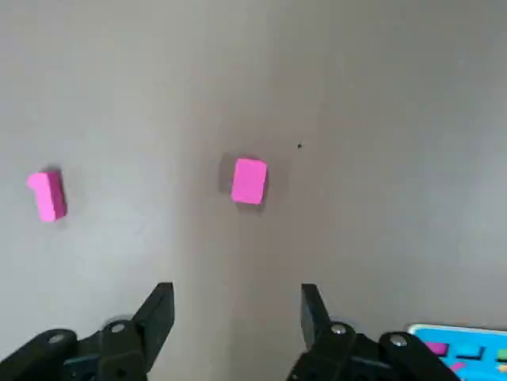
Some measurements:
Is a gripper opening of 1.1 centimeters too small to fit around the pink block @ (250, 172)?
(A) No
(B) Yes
B

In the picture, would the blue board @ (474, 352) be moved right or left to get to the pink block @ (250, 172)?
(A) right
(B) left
B

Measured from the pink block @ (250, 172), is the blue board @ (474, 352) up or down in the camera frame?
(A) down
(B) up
A

